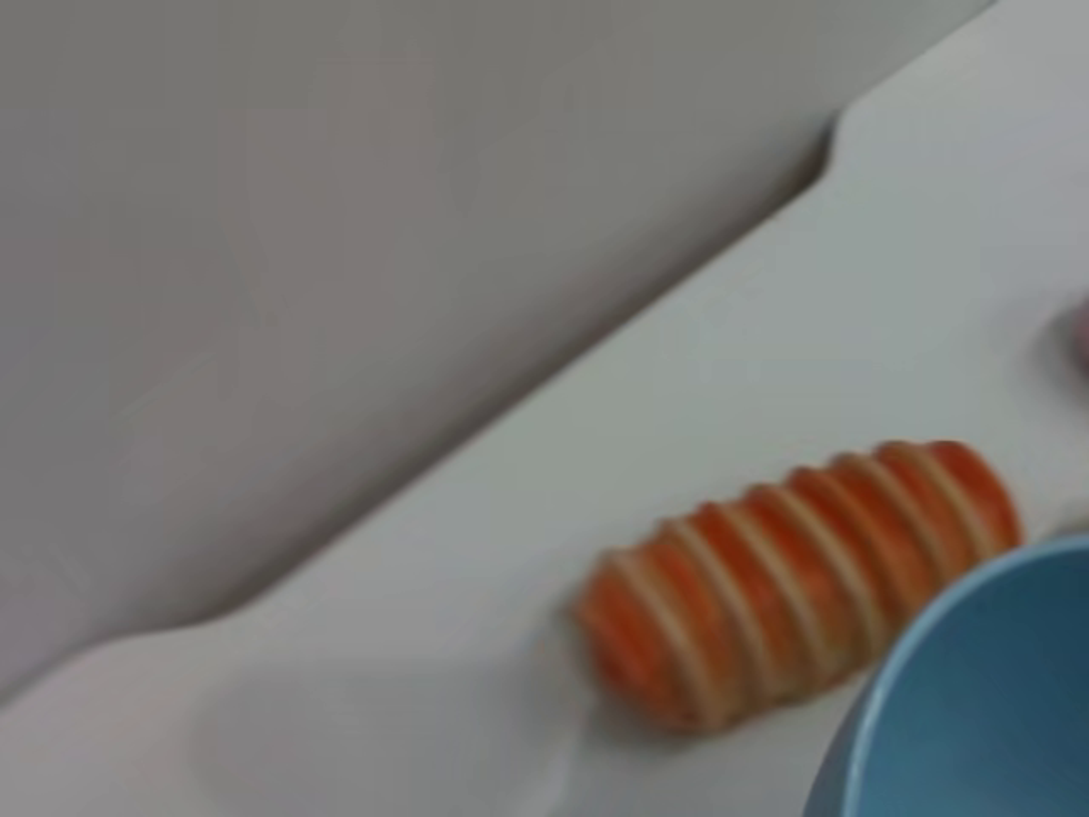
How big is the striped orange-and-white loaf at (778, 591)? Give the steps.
Physical size ~ 13.7 cm
Endpoints: (594, 662), (1010, 503)
Size in pixels = sqrt((1010 - 594)**2 + (662 - 503)**2) = 445 px
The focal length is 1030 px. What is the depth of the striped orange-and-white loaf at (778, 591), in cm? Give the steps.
Depth = focal length * physical size / size in pixels = 1030 * 13.7 / 445 = 31.7 cm
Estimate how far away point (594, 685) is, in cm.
32.3
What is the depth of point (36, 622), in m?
0.315
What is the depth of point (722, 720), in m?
0.299
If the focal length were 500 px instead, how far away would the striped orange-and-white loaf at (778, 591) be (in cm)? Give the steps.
Depth = focal length * physical size / size in pixels = 500 * 13.7 / 445 = 15.4 cm
